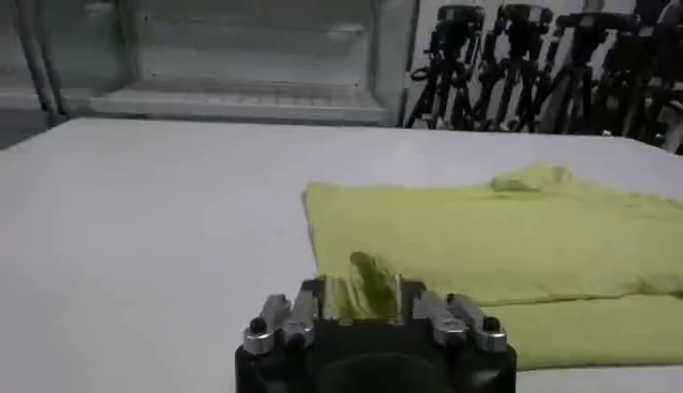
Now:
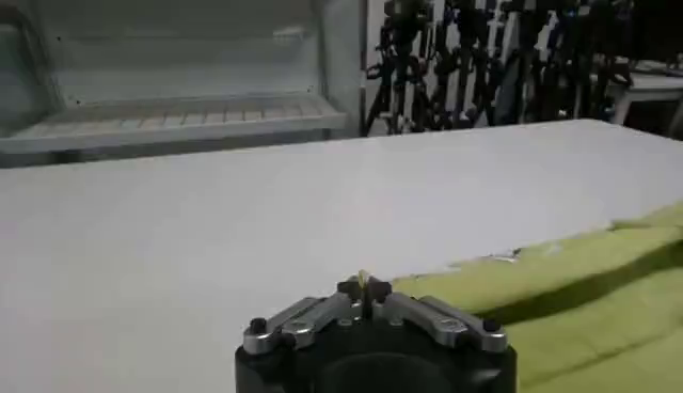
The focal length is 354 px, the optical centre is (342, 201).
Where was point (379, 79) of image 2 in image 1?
[424, 81]
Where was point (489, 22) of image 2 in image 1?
[542, 36]
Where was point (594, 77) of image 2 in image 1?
[649, 101]
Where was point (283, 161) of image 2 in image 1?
[323, 139]
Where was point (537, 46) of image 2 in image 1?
[590, 64]
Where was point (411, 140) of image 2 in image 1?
[441, 136]
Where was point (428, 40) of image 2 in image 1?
[475, 48]
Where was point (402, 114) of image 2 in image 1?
[443, 118]
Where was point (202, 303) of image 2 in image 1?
[247, 225]
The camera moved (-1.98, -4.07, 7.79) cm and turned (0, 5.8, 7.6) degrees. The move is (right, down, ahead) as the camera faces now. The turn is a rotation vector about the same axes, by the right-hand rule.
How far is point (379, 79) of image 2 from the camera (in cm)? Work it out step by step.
In image 1: (424, 81)
Lens distortion: small
Corrected for the turn = (424, 81) rotated by (0, -5.8, -7.6) degrees = (371, 76)
Shift in x = 371 - 379 = -8 px, too small to triangulate
Depth ≈ 134.3 cm
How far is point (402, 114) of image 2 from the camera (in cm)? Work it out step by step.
In image 1: (443, 118)
Lens distortion: small
Corrected for the turn = (443, 118) rotated by (0, -5.8, -7.6) degrees = (394, 110)
Shift in x = 394 - 402 = -8 px, too small to triangulate
Depth ≈ 124.6 cm
